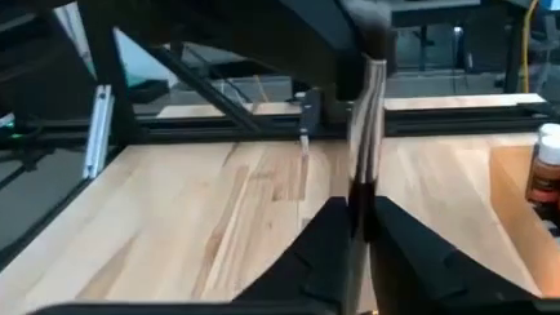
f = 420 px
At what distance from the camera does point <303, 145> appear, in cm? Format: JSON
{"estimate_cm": 67.6}

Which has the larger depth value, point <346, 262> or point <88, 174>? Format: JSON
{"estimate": "point <88, 174>"}

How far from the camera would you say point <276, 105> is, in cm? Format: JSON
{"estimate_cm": 84.8}

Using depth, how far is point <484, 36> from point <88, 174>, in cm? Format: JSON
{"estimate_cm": 334.5}

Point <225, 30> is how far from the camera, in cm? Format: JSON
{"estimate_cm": 9.2}

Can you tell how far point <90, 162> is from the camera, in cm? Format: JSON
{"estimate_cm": 66.1}

